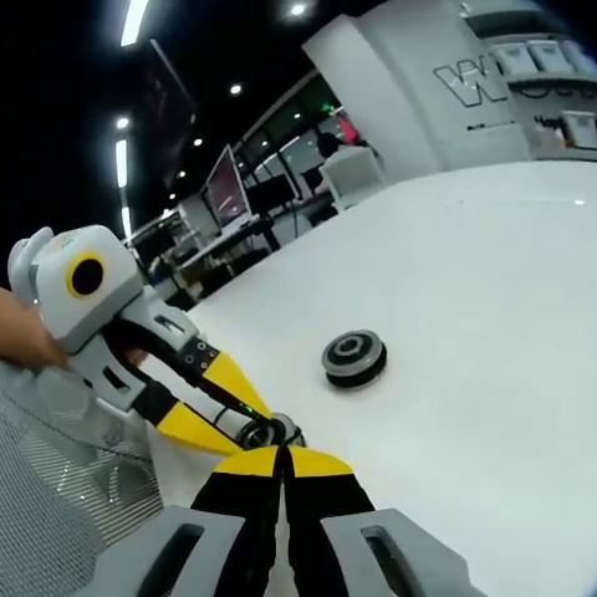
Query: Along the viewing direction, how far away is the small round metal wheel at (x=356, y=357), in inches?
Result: Approx. 6 inches.
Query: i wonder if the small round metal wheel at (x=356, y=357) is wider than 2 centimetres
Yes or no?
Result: Yes.
